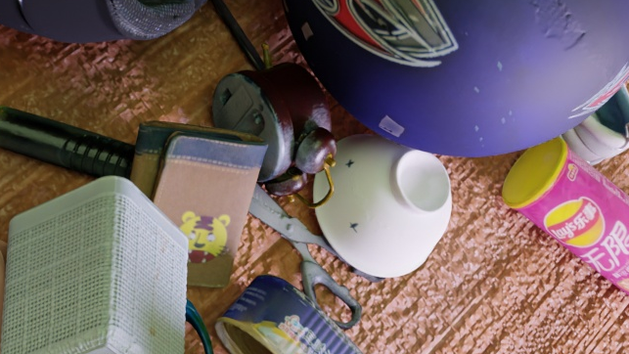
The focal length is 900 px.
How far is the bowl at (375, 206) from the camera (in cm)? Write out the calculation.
Endpoints: (405, 147), (362, 273)
True span: about 10.2 cm
Apparent span = sqrt((405 - 362)^2 + (273 - 147)^2) = 133 px
Distance from the camera = focal length * true span / apparent span = 900 * 10.2 / 133 = 69.0 cm
